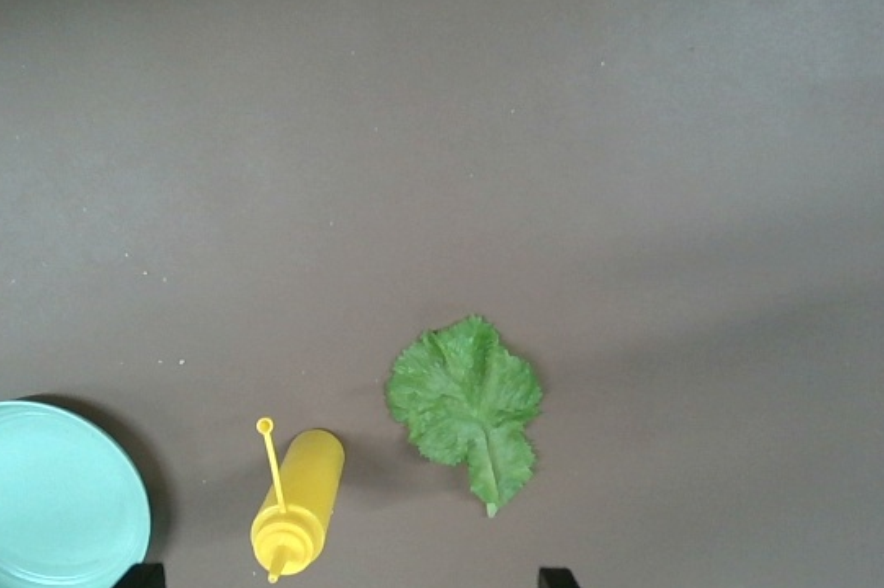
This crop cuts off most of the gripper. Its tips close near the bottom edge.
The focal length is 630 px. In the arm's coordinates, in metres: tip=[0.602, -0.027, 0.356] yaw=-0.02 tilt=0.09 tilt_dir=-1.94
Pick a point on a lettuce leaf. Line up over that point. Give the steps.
Lettuce leaf: at (466, 397)
Going straight down, the gripper lands at: (395, 337)
Gap right in the picture ≈ 0.057 m
Gap up in the picture ≈ -0.049 m
Picture right, in the arm's axes = (cos(yaw), sin(yaw)) = (cos(-0.02), sin(-0.02)) = (1.000, -0.020)
Picture up, in the arm's axes = (-sin(yaw), cos(yaw)) = (0.020, 1.000)
Move = gap right · picture right + gap up · picture up = 0.057 · (1.000, -0.020) + (-0.049) · (0.020, 1.000) = (0.056, -0.050) m
Goal = tip + move = (0.602, -0.027) + (0.056, -0.050) = (0.658, -0.077) m
Length of the move = √(0.056² + (-0.050)²) = 0.075 m
Lined up already (within 0.02 m)? 0.075 ≥ 0.02, so no
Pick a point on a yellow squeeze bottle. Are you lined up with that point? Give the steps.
Yellow squeeze bottle: at (288, 530)
Going straight down, the gripper lands at: (395, 337)
Gap right in the picture ≈ -0.063 m
Gap up in the picture ≈ -0.095 m
Picture right, in the arm's axes = (cos(yaw), sin(yaw)) = (cos(-0.02), sin(-0.02)) = (1.000, -0.020)
Picture up, in the arm's axes = (-sin(yaw), cos(yaw)) = (0.020, 1.000)
Move = gap right · picture right + gap up · picture up = -0.063 · (1.000, -0.020) + (-0.095) · (0.020, 1.000) = (-0.065, -0.094) m
Goal = tip + move = (0.602, -0.027) + (-0.065, -0.094) = (0.537, -0.121) m
Length of the move = √((-0.065)² + (-0.094)²) = 0.114 m
Lined up (within 0.02 m)? 0.114 ≥ 0.02, so no
